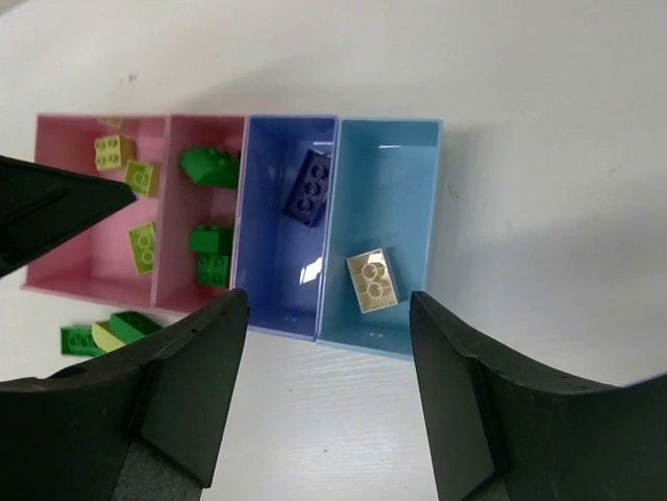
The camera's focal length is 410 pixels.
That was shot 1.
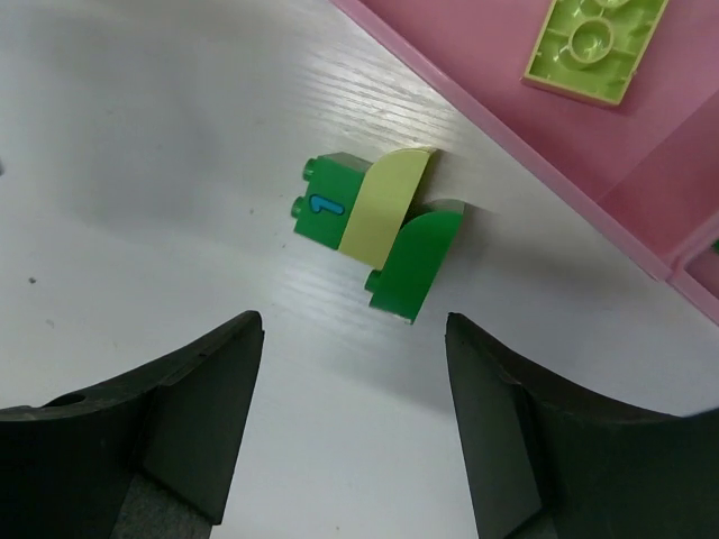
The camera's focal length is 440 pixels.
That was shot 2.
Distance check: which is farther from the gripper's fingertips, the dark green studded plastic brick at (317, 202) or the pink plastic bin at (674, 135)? the pink plastic bin
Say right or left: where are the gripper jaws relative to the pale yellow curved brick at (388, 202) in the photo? left
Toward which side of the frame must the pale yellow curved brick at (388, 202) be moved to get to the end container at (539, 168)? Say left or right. right
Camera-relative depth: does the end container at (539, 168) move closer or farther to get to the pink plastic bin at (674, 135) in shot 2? farther
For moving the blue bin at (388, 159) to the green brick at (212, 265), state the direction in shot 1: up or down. down
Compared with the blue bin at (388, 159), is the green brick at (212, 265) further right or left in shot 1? left
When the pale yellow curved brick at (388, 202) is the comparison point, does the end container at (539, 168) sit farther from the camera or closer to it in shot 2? closer
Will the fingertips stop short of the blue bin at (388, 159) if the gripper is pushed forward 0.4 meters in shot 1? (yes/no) no
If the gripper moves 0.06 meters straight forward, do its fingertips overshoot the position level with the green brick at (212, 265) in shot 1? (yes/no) no
